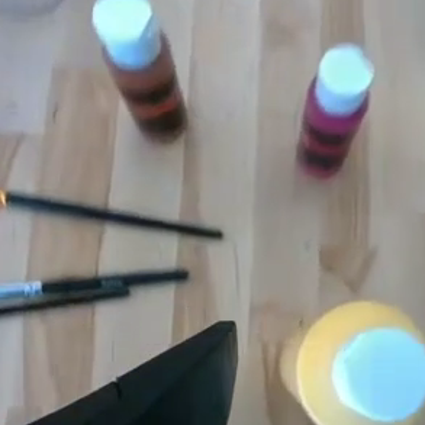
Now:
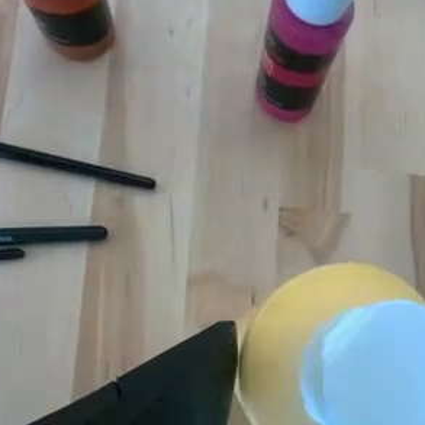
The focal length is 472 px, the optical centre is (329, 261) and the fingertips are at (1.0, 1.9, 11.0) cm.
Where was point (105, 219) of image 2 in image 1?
[186, 264]
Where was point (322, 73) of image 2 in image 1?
[347, 144]
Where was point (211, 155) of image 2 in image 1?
[263, 210]
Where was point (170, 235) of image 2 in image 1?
[235, 274]
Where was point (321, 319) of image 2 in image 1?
[341, 342]
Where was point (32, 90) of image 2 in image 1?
[130, 169]
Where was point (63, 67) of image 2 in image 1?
[151, 149]
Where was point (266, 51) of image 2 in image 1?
[303, 130]
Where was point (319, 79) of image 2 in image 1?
[345, 148]
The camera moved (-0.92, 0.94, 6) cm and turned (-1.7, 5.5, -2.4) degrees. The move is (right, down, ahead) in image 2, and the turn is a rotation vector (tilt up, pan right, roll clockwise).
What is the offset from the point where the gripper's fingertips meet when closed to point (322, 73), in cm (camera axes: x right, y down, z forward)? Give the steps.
In image 1: (347, 144)
Lens distortion: small
Without the rotation = (347, 144) rotated by (1.7, -5.5, 2.4) degrees = (307, 129)
Shift in y = 129 − 73 = 56 px
Pixels from centre = 129 − 261 = -132 px
Depth = (focal length × move down − pixels from centre × move ahead) ÷ shift = (472 × 0.94 − (-132) × 6) ÷ 56 = (443.68 − (-792)) ÷ 56 = 1235.68 ÷ 56 = 22.1 cm
Right of the camera = (x − centre x) × depth ÷ focal length = (322 − 329) × 22.1 ÷ 472 = -0.3 cm
Down from the camera = (y − centre y) × depth ÷ focal length = (73 − 261) × 22.1 ÷ 472 = -8.8 cm
Offset = (right, down, depth) − fingertips = (-0.3, -8.8, 22.1) − (1.0, 1.9, 11.0) = (-1.3, -10.7, 11.1) cm
Between the fingers? no
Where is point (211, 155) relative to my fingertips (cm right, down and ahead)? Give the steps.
In image 1: (263, 210)
Lens distortion: small
Without the rotation = (263, 210) rotated by (1.7, -5.5, 2.4) degrees = (218, 191)
Shift in y = 191 − 155 = 36 px
Pixels from centre = 191 − 261 = -70 px
Depth = (focal length × move down − pixels from centre × move ahead) ÷ shift = (472 × 0.94 − (-70) × 6) ÷ 36 = (443.68 − (-420)) ÷ 36 = 863.68 ÷ 36 = 24.0 cm
Right of the camera = (x − centre x) × depth ÷ focal length = (211 − 329) × 24.0 ÷ 472 = -6.0 cm
Down from the camera = (y − centre y) × depth ÷ focal length = (155 − 261) × 24.0 ÷ 472 = -5.4 cm
Offset = (right, down, depth) − fingertips = (-6.0, -5.4, 24.0) − (1.0, 1.9, 11.0) = (-7.0, -7.3, 13.0) cm
Between the fingers? no
